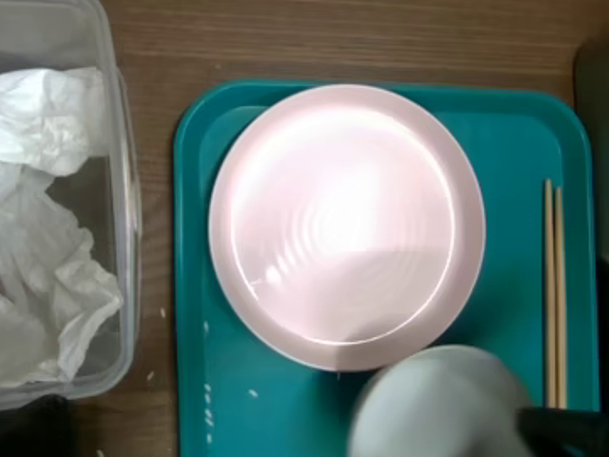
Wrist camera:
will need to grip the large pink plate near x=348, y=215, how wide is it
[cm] Around 18.7 cm across.
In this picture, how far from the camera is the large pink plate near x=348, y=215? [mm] The depth is 377 mm.
